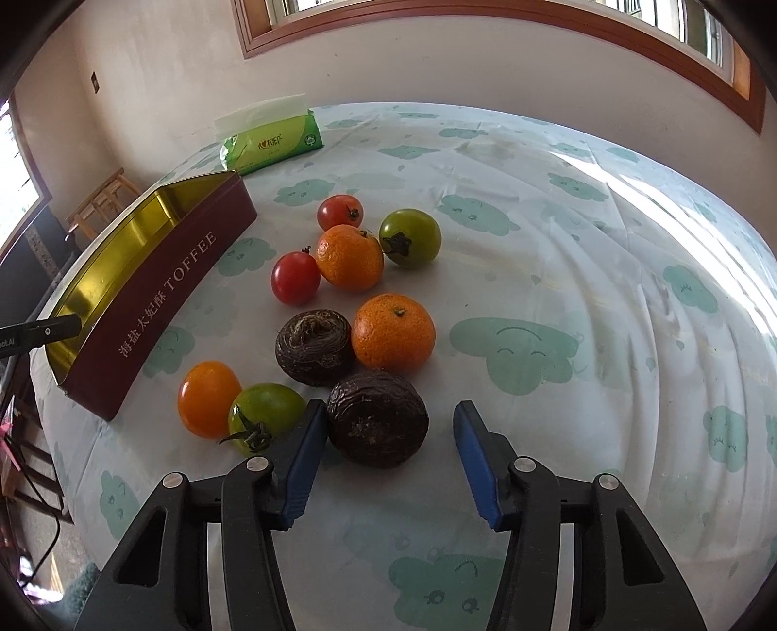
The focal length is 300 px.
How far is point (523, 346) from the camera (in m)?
0.143
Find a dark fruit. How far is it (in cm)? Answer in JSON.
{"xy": [379, 419], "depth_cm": 10.0}
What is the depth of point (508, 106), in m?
0.526
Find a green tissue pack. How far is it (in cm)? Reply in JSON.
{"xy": [265, 143], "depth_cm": 30.1}
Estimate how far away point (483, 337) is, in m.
0.149
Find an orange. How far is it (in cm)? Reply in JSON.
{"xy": [392, 331], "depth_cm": 12.3}
